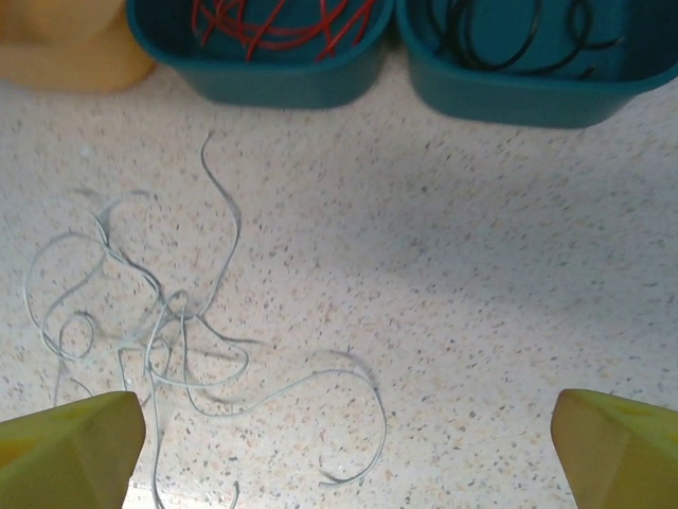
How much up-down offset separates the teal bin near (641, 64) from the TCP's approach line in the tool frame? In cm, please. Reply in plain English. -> About 6.8 cm up.
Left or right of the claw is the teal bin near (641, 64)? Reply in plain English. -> Going by the photo, right.
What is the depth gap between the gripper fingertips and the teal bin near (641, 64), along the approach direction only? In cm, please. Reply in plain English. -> Around 21.1 cm forward.
